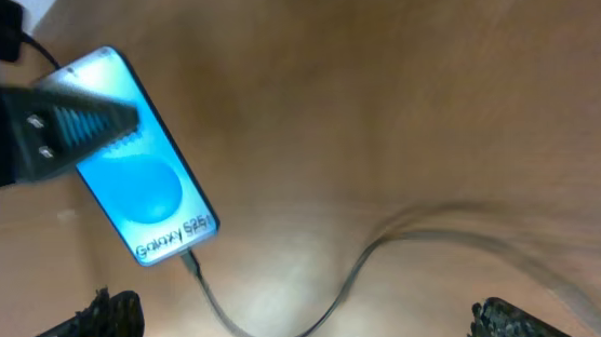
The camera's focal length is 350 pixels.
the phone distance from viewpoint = 10.2 in
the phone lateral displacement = Left 5.2 in
